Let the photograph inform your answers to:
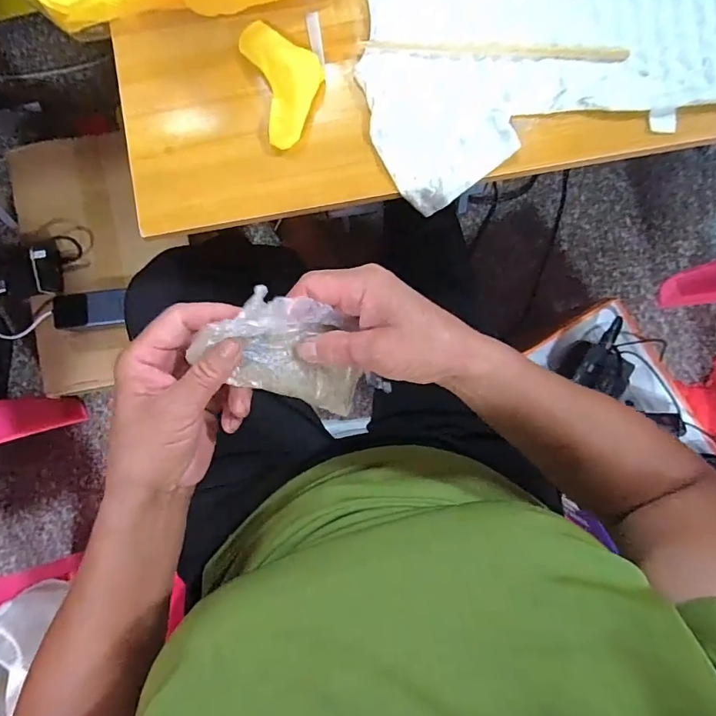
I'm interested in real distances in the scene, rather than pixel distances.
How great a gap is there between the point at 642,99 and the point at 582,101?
0.161ft

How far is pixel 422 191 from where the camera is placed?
1.259ft

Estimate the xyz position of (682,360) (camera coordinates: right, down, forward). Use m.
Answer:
(0.610, 0.002, 0.875)

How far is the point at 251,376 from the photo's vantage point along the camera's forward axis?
10.83 inches

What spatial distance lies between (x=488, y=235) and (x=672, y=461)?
651 mm

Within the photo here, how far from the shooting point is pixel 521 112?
37.6 cm

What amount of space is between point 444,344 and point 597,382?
0.473 metres

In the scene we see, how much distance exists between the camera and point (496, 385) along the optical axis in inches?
11.48

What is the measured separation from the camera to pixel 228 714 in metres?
0.191

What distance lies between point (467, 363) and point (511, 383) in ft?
0.126

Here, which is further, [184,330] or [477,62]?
[477,62]

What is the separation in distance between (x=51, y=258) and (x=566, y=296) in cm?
91.7

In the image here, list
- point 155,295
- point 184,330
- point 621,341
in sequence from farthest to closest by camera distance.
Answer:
point 621,341
point 155,295
point 184,330

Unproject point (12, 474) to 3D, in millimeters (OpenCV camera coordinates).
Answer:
(-731, 244, 908)

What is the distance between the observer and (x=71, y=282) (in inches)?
27.85

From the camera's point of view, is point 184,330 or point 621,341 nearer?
point 184,330

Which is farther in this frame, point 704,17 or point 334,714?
point 704,17

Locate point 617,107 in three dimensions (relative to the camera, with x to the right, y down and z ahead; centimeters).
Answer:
(21.6, -21.0, 37.7)

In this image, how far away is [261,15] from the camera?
0.387 metres

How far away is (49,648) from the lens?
27.4cm

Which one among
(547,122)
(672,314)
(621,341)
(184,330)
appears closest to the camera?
(184,330)

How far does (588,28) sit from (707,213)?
0.686 m

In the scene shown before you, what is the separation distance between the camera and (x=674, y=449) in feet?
1.057
